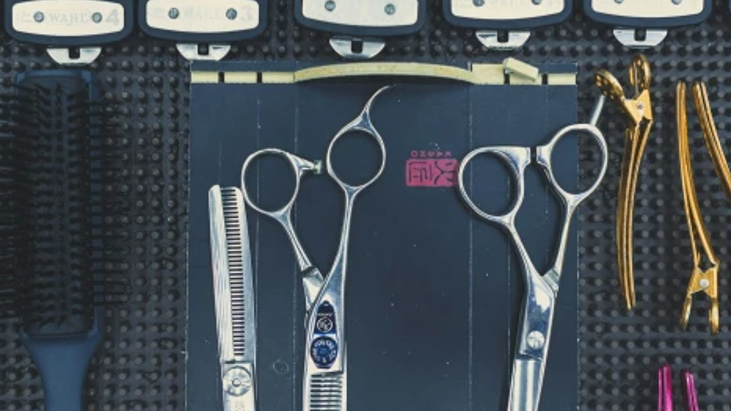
Operator: Distance, pixel 301,305 to the thinning shears at 322,328? Reply in plain English.
Robot: It's about 1.4 cm.
Operator: how far between the gold metal clip at 629,160 and pixel 102,101
Reply in plain English.
Robot: Roughly 20.4 cm.
Operator: Let me know whether the gold metal clip at 629,160 is farther from the camera than 80 cm.
Robot: no
Operator: I need the actual distance from pixel 323,334 to pixel 570,319, not the on-screen one. Reply in plain English.
Robot: 9.6 cm
Operator: How much distance separates the camera from the thinning shears at 322,328? Reply in plain English.
Robot: About 34.4 cm.
Operator: What's the z-distance of pixel 102,101 from the camera? Reply in plain English.
Robot: That's 34.9 cm.
Operator: Pixel 570,319: more than 20 cm from the lens or not?
Robot: yes
Operator: I'd like the distance from the camera to pixel 301,305. Reply in plain English.
Robot: The depth is 35.1 cm.
